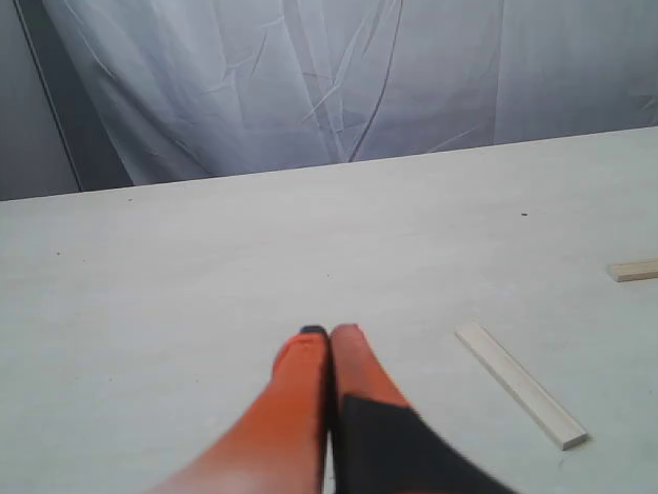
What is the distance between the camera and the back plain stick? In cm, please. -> ~43.6 cm
